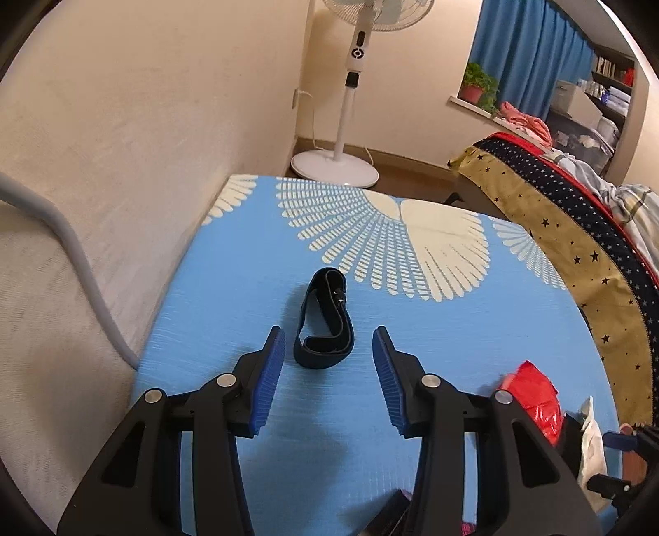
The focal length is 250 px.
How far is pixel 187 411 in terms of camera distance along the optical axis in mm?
63

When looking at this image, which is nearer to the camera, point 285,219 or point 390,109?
point 285,219

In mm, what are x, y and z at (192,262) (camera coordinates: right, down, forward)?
(-104, -6, 173)

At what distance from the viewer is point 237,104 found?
23.9 centimetres

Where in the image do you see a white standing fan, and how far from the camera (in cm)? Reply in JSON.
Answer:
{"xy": [341, 123], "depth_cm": 93.4}

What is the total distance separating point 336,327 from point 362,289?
5.7cm

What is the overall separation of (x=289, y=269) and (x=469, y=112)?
1.42 metres

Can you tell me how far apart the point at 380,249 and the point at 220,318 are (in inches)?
6.02

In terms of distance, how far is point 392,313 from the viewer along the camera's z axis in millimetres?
188

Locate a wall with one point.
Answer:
(123, 144)

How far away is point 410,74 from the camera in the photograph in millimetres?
903

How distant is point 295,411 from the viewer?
124mm

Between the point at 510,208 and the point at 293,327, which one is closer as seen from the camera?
the point at 293,327

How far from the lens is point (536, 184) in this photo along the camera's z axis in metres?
0.51

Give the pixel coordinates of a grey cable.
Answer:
[78,264]

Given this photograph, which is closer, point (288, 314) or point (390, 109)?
point (288, 314)

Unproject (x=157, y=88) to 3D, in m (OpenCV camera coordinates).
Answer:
(-0.098, -0.103, 0.091)

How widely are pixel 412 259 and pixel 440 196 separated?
1.10m

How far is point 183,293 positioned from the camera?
153mm

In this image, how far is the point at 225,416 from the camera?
61 millimetres
